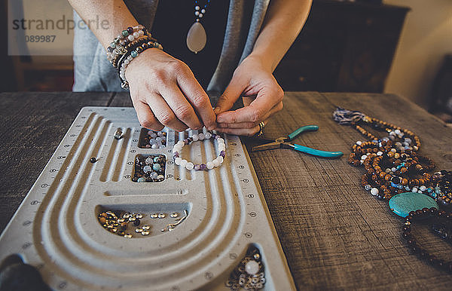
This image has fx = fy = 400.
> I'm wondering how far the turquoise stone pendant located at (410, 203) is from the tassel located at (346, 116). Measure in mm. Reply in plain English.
distance from the tassel located at (346, 116) to the turquoise stone pendant located at (410, 203) is roughly 221 mm
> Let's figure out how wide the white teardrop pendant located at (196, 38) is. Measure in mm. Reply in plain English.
The white teardrop pendant located at (196, 38) is approximately 32 mm in width.
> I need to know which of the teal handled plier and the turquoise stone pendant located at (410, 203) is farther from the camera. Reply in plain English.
Of the teal handled plier and the turquoise stone pendant located at (410, 203), the one sitting further away is the teal handled plier.
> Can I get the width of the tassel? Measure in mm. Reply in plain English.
To fit around the tassel, the fingers should spread 22 mm.
